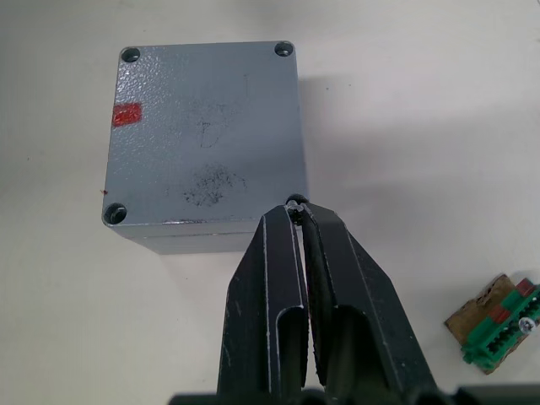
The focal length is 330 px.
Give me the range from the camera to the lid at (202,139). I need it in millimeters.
120
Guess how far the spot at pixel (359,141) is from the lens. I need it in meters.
0.177
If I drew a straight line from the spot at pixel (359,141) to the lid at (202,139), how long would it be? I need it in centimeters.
9.2
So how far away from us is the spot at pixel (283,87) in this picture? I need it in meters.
0.127
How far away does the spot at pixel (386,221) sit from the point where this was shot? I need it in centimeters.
16.2
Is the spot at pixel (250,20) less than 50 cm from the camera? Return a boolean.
true
